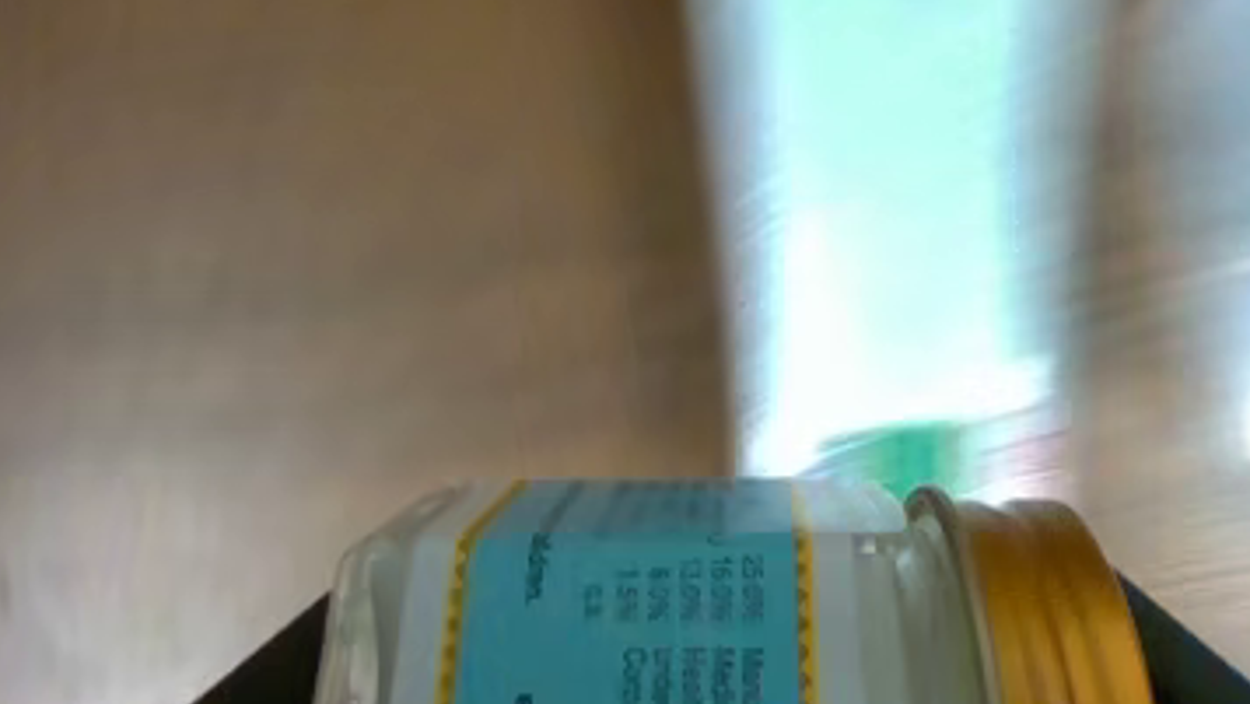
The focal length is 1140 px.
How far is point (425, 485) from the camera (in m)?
0.229
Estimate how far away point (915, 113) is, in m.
0.207
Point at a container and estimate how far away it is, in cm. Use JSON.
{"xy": [646, 660], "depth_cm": 6.4}
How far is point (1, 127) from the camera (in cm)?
19.7
